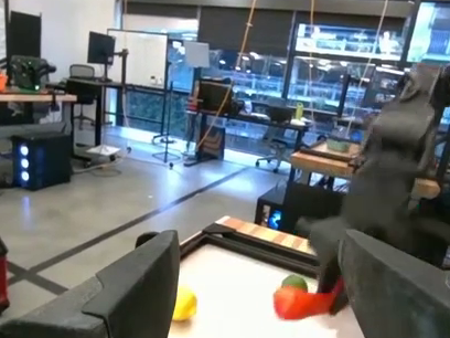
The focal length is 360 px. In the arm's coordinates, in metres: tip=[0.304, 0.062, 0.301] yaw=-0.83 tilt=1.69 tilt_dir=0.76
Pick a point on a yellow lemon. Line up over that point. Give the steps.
Yellow lemon: at (186, 302)
Going straight down, the gripper lands: below the picture
Error right in the picture: about -0.033 m
Error up in the picture: about 0.370 m
Picture right, in the arm's axes = (cos(yaw), sin(yaw)) = (cos(-0.83), sin(-0.83)) = (0.675, -0.738)
Picture up, in the arm's axes = (-sin(yaw), cos(yaw)) = (0.738, 0.675)
Move = error right * picture right + error up * picture up = -0.033 * (0.675, -0.738) + 0.370 * (0.738, 0.675) = (0.251, 0.274) m
Target = tip + move = (0.304, 0.062) + (0.251, 0.274) = (0.555, 0.336) m
Distance to move = sqrt(0.251^2 + 0.274^2) = 0.372 m
Lined up already (within 0.02 m)? 0.372 >= 0.02, so no
